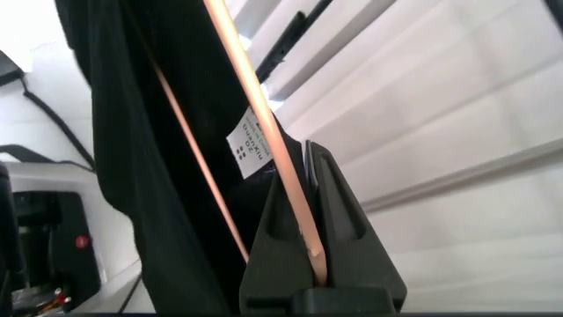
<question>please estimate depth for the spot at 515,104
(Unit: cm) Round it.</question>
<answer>Estimated at 66 cm.</answer>
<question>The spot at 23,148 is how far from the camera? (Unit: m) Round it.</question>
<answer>The camera is 0.79 m from the spot at 23,148.</answer>
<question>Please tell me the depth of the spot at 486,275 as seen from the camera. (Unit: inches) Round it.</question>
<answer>Approximately 30 in.</answer>
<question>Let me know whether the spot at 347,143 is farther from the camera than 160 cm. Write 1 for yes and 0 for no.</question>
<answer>0</answer>
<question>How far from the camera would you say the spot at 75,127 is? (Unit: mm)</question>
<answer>The depth is 979 mm.</answer>
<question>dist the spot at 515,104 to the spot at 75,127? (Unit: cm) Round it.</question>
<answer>It comes to 131 cm.</answer>
